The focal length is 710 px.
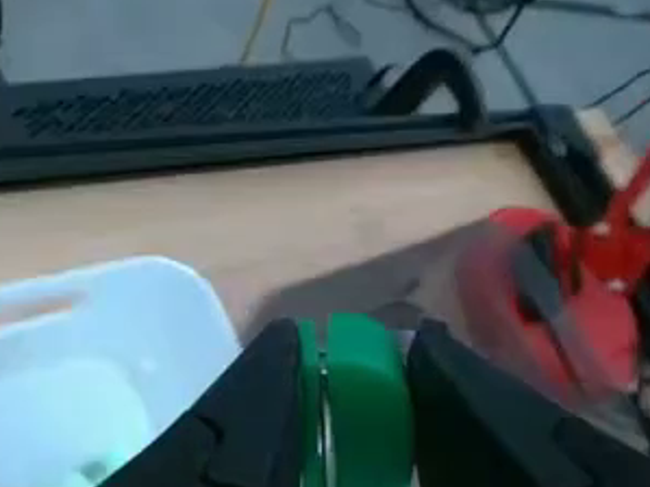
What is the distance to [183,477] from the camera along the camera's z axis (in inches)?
2.43

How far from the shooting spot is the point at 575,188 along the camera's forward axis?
57.9cm

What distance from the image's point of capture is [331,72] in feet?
3.015

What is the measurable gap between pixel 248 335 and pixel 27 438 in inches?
4.79

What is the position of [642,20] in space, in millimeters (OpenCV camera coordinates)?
(1553, -1095, 3499)

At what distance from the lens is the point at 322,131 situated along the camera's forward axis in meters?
0.455

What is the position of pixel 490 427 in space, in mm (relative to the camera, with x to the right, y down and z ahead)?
(17, 19, 73)

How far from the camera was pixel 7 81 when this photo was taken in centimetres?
139.4

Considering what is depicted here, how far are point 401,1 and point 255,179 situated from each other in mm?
2187

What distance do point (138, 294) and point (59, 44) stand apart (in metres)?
1.436

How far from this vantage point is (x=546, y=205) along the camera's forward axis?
0.584m

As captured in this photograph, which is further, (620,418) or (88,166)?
(620,418)

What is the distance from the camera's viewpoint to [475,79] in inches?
21.74

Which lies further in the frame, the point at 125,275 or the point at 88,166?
the point at 88,166

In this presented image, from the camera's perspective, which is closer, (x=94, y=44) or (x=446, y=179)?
(x=446, y=179)

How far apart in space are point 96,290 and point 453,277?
0.253m

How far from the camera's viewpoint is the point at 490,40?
8.487 ft

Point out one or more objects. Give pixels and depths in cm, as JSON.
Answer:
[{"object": "green stapler", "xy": [359, 446], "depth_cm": 9.2}]
